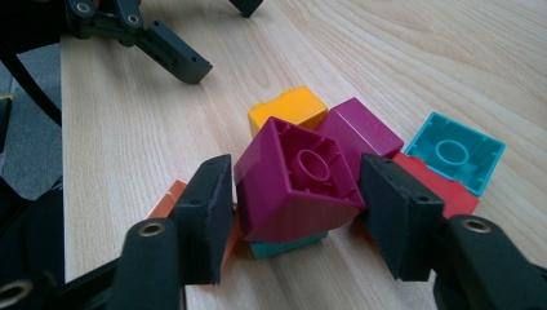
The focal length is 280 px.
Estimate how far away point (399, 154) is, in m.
0.111
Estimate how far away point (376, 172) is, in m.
0.082
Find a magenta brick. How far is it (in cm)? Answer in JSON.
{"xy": [276, 196], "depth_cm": 7.1}
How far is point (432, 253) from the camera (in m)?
0.069
